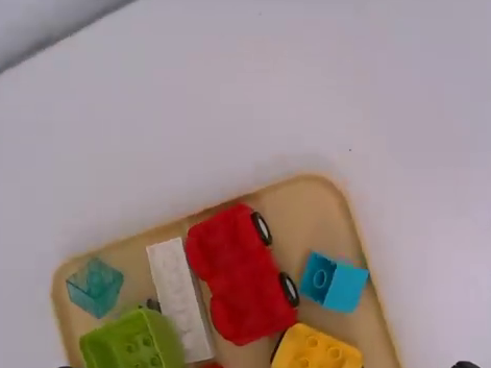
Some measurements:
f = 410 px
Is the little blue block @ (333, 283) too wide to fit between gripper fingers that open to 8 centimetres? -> nope
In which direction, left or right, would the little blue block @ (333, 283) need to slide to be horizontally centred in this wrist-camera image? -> left
